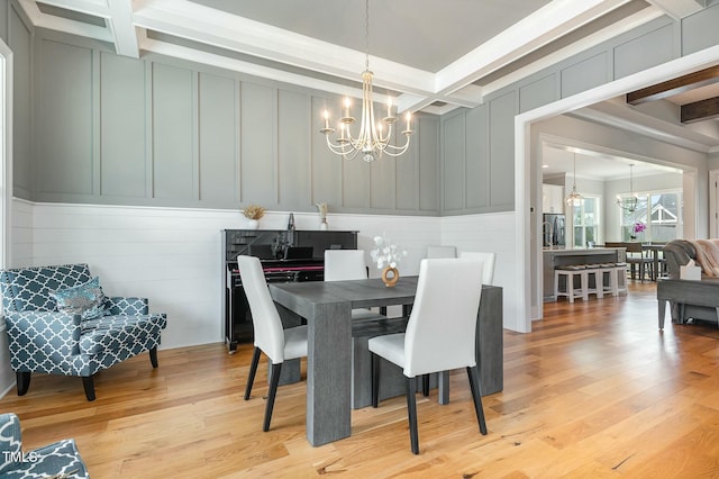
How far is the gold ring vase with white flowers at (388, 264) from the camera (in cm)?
262.1
